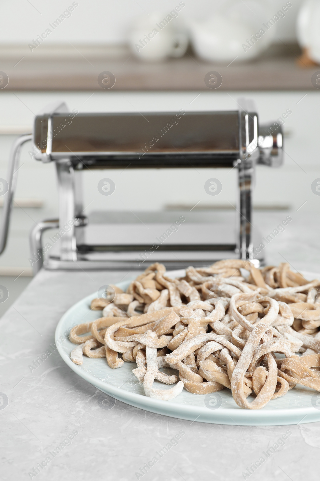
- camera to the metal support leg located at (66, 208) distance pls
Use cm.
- 73.9 centimeters
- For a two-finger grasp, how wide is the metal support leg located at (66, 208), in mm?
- 17 millimeters
